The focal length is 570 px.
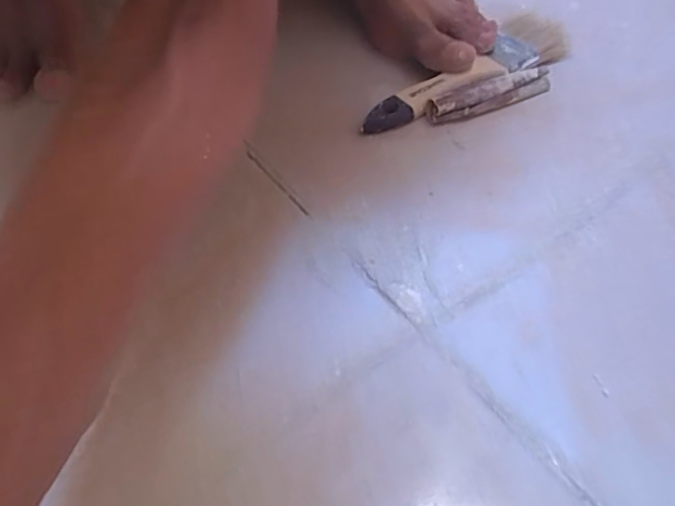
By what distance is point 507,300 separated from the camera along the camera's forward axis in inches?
12.55

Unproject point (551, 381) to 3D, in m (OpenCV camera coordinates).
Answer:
(0.108, 0.065, 0.287)

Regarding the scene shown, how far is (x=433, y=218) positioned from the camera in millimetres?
353

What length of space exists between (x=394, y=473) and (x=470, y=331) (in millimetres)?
88

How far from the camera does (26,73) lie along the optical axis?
0.45m

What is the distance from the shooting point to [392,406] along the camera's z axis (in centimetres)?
27.7

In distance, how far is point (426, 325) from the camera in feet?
1.01

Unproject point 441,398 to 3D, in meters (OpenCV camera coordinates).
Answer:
(0.051, 0.072, 0.280)

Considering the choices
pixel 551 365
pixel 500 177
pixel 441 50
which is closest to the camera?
pixel 551 365

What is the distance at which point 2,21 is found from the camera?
465 millimetres

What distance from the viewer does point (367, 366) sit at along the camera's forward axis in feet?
0.96

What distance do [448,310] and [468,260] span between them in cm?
3.7

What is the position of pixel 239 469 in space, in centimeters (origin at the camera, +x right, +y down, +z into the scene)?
(-4.5, 10.0, 26.3)

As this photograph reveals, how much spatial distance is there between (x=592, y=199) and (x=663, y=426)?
0.15 m

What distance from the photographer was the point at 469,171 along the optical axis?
37.9 cm

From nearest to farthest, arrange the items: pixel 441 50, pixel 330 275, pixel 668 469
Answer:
pixel 668 469 < pixel 330 275 < pixel 441 50

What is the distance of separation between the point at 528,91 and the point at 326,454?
300 millimetres

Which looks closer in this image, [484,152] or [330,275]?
[330,275]

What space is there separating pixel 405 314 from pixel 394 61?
23.0cm

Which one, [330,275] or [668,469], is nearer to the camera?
[668,469]

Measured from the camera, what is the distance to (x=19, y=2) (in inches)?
18.33

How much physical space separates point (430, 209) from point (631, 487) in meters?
0.18

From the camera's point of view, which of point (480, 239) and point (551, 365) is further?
point (480, 239)
